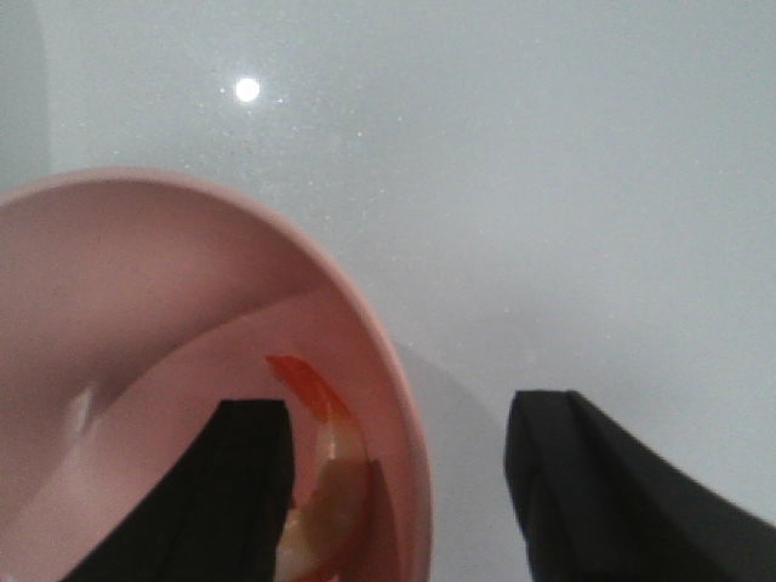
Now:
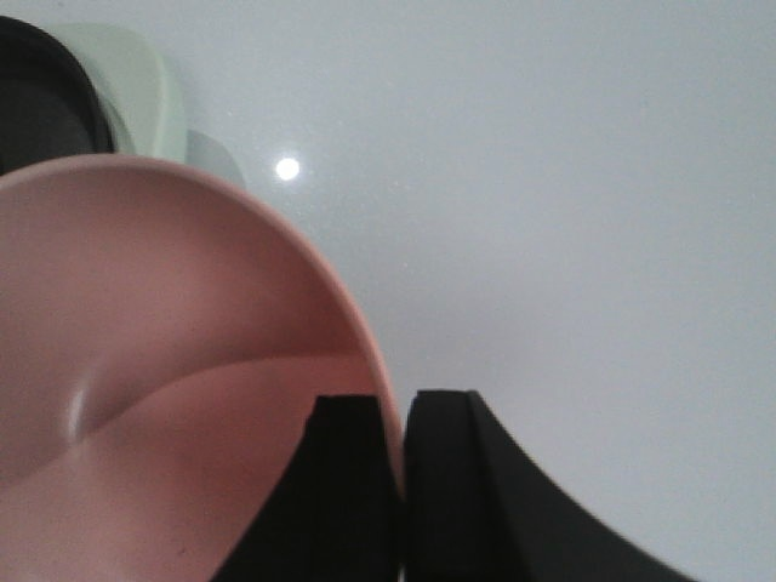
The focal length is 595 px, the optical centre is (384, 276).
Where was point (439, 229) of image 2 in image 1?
[331, 23]
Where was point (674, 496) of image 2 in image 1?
[740, 370]
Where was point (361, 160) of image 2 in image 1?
out of view
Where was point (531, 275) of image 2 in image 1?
[481, 70]
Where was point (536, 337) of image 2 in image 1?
[499, 164]
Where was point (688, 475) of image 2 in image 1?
[758, 335]
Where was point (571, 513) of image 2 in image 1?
on the gripper
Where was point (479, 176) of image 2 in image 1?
out of view
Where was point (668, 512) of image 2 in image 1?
[733, 395]
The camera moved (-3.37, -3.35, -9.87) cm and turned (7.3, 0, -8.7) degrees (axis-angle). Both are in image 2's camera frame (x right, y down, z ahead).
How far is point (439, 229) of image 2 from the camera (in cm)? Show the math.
In image 1: (331, 23)
Lens distortion: small
With the camera's turn undone = (331, 23) rotated by (-7.3, 0, 8.7) degrees = (365, 103)
Disparity in y = 103 - 229 = -126 px
Pixels from centre = 103 - 276 = -173 px
Depth = (focal length × move down - pixels from centre × move ahead) / disparity = (595 × (-3.35) - (-173) × (-9.87)) / (-126) = (-1993.25 - 1707.51) / (-126) = -3700.76 / (-126) = 29.4 cm
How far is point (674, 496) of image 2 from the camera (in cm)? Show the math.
In image 1: (740, 370)
Lens distortion: small
With the camera's turn undone = (740, 370) rotated by (-7.3, 0, 8.7) degrees = (728, 505)
Disparity in x = 728 - 674 = 54 px
Pixels from centre = 728 - 384 = 344 px
Depth = (focal length × move right - pixels from centre × move ahead) / disparity = (595 × (-3.37) - 344 × (-9.87)) / 54 = (-2005.15 - (-3395.28)) / 54 = 1390.13 / 54 = 25.7 cm
